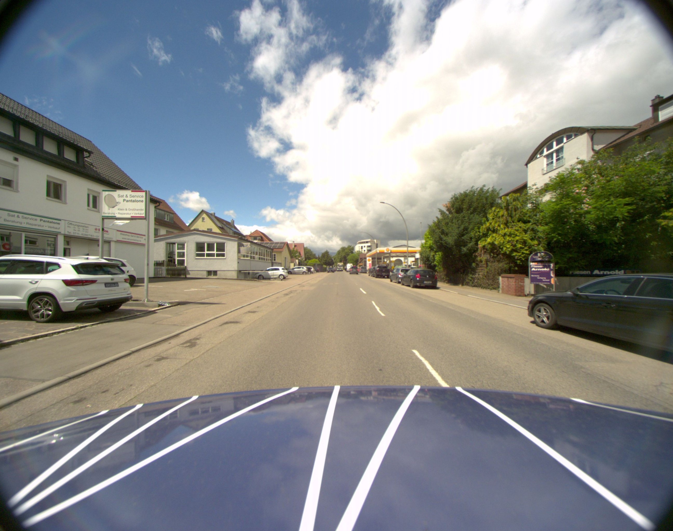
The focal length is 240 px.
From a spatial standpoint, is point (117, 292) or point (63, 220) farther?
point (63, 220)

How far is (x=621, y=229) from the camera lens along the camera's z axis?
10.7m

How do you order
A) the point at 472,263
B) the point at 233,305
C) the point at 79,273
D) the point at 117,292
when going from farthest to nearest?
the point at 472,263 > the point at 233,305 > the point at 117,292 > the point at 79,273

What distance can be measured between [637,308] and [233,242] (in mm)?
27121

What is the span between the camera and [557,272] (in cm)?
1268

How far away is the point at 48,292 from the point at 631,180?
20102mm

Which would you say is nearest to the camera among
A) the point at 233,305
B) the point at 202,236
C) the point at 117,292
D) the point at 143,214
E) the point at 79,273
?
the point at 79,273

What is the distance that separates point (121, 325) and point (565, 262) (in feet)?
58.3

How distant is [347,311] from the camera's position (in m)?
8.87

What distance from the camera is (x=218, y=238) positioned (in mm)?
25389

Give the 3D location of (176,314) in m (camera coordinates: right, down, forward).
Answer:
(-5.47, 1.57, 8.04)

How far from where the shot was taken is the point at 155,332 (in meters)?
6.09

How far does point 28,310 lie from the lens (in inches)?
218

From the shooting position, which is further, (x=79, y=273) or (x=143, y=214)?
(x=143, y=214)

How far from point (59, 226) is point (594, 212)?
27.3 m

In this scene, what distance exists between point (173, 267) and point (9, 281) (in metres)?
18.4

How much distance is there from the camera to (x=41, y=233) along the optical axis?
12815 millimetres

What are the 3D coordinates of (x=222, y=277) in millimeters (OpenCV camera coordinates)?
(-12452, 1019, 25435)

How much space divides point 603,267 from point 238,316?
19198 millimetres

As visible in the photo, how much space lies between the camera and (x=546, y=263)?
12507 millimetres

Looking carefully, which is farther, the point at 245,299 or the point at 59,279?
the point at 245,299

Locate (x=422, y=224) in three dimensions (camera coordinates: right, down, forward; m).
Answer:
(10.97, -5.74, 30.76)

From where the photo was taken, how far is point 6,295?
5.60m
